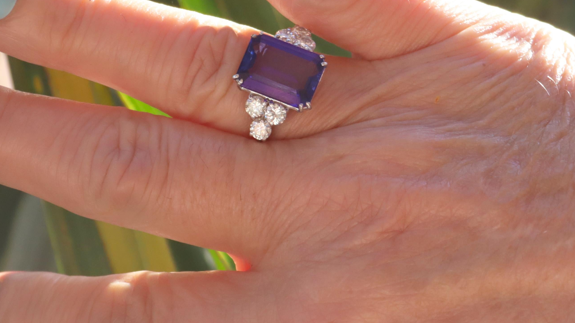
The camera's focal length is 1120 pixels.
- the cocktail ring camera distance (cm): 17
